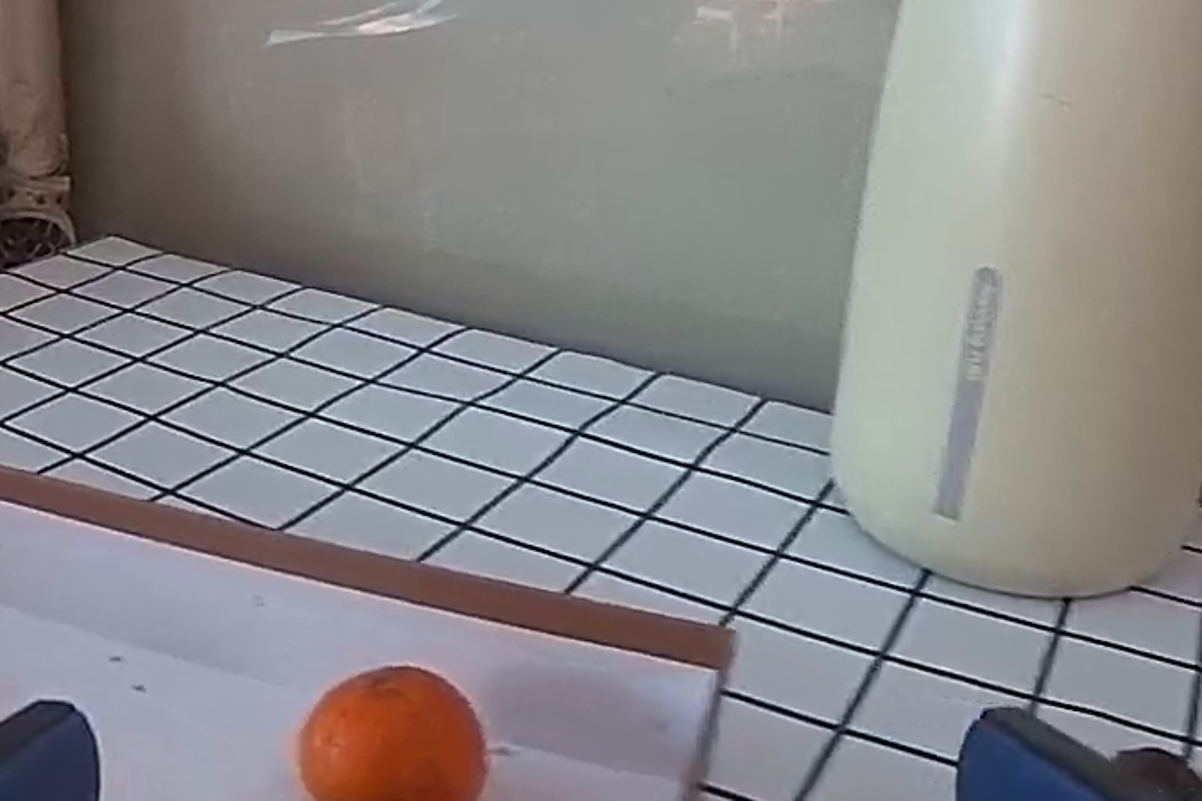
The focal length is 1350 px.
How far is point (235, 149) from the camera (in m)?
0.700
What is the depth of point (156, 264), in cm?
67.6
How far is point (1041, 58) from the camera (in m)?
0.356
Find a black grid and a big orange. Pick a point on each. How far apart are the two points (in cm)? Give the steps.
Black grid: at (171, 377), depth ≈ 54.5 cm
Big orange: at (389, 740), depth ≈ 28.3 cm
Gap in the image plane ≈ 14.6 cm
Depth gap = 54.5 - 28.3 = 26.2 cm
Straight-line distance = √(gap in the image plane² + depth gap²) = √(14.6² + 26.2²) = 30.0 cm
